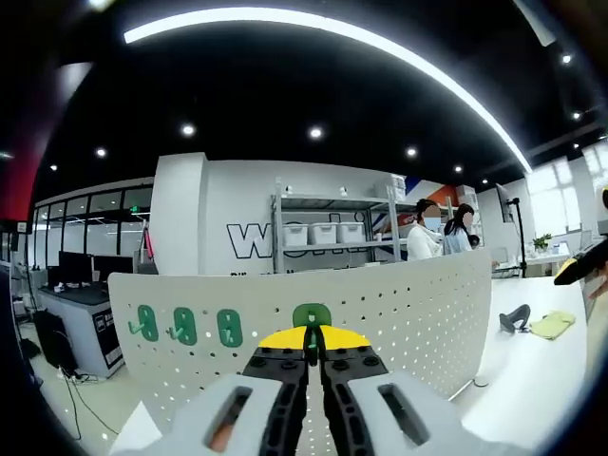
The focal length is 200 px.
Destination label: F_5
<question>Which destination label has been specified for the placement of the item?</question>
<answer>The specified destination label is F_5.</answer>
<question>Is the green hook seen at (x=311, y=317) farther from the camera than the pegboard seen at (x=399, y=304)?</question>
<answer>No</answer>
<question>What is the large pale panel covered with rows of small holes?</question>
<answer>It is a pegboard.</answer>
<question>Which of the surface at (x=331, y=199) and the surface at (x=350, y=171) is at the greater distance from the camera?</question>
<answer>surface at (x=350, y=171)</answer>
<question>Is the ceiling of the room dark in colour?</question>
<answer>Yes, it is.</answer>
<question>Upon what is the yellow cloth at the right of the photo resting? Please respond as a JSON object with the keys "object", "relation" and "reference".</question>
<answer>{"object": "yellow cloth", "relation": "on", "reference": "white table"}</answer>
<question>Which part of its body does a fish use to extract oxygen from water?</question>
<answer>A fish uses its gills to extract oxygen from water.</answer>
